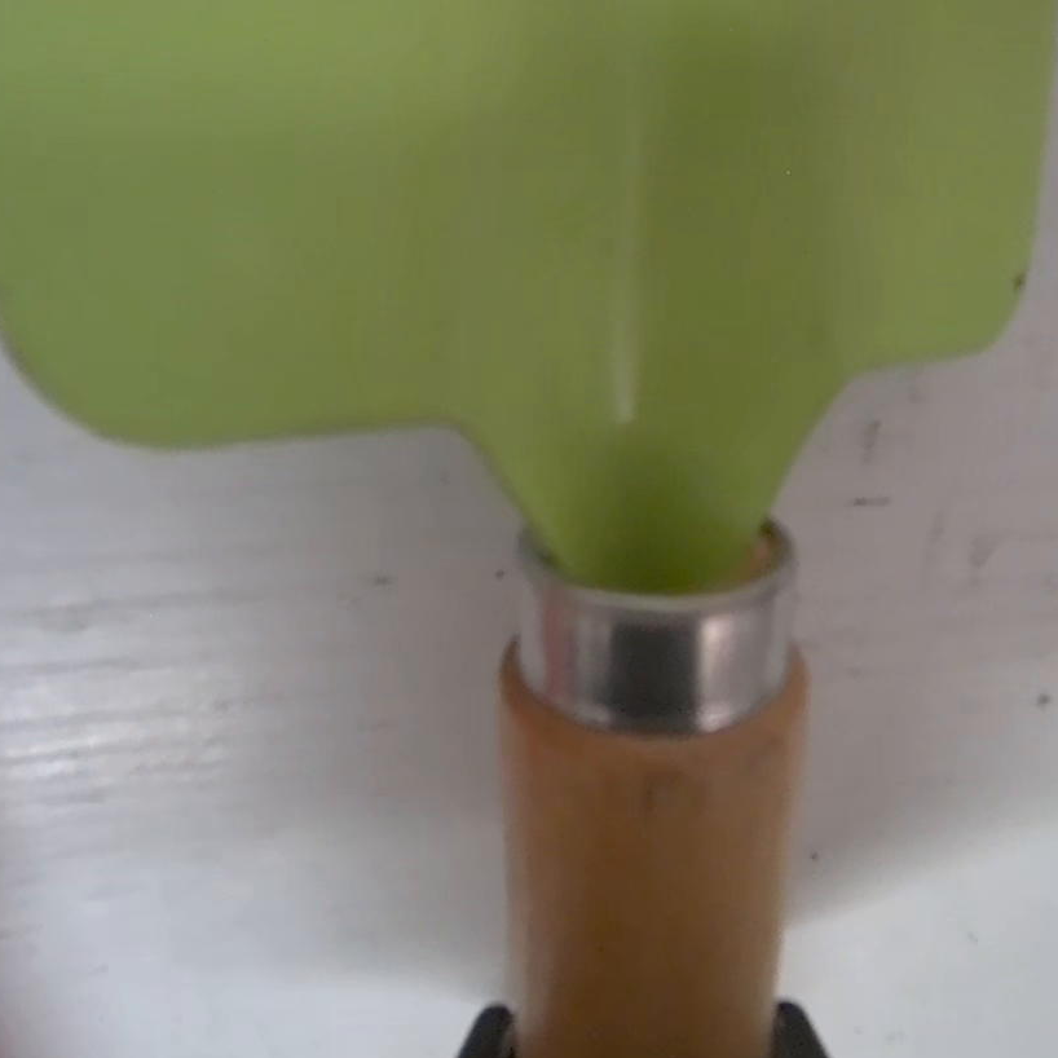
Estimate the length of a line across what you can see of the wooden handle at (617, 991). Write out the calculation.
True size ≈ 2.1 cm
Endpoints: (518, 990), (774, 995)
Size in the image = √((774 − 518)² + (995 − 990)²) = 256 px
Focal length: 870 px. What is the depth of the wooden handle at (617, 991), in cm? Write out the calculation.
Depth = focal length × true size ÷ size in the image = 870 × 2.1 ÷ 256 = 7.1 cm
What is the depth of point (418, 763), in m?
0.087
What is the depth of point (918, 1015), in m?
0.118
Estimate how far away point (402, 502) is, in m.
0.076
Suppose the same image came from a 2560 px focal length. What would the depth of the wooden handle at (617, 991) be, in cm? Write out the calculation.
Depth = focal length × true size ÷ size in the image = 2560 × 2.1 ÷ 256 = 21.0 cm
